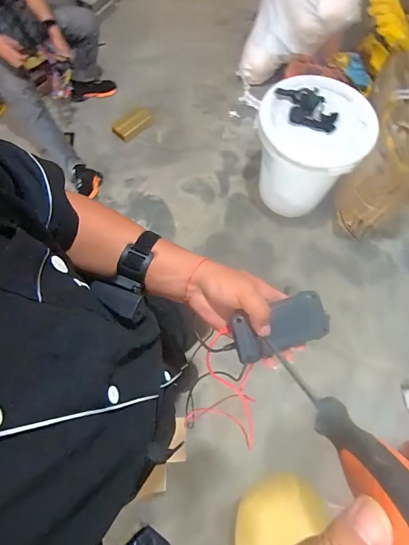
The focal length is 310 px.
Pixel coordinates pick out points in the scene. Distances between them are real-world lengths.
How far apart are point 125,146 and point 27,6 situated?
2.283ft

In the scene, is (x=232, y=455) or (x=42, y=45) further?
(x=42, y=45)

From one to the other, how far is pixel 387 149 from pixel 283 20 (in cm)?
91.0

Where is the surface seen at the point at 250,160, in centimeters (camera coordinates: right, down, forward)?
(25.2, -61.6, 164.7)

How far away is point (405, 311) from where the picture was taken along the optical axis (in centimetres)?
137.6

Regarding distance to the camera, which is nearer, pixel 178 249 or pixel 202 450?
pixel 178 249

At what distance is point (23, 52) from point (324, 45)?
1390mm

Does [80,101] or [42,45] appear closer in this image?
[42,45]

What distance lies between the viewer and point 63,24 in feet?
4.717

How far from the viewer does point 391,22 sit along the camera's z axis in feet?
3.952

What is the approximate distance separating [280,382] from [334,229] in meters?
0.755

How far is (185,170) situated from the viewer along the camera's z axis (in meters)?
1.657

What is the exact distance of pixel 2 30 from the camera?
4.601 feet

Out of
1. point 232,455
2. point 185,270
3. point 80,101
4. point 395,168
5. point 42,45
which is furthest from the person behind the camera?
point 80,101

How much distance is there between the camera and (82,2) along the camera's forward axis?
1764 mm

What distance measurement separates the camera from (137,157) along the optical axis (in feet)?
5.525

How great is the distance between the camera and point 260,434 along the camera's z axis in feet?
4.298

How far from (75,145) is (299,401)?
160.3 centimetres

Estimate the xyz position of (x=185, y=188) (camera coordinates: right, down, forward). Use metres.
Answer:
(-0.098, -0.451, 1.651)

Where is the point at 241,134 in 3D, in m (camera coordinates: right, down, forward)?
(0.209, -0.771, 1.666)

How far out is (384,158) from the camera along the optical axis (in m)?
1.092

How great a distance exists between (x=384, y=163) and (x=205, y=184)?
2.849ft

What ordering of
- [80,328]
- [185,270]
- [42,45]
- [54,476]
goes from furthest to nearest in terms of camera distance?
[42,45]
[185,270]
[80,328]
[54,476]
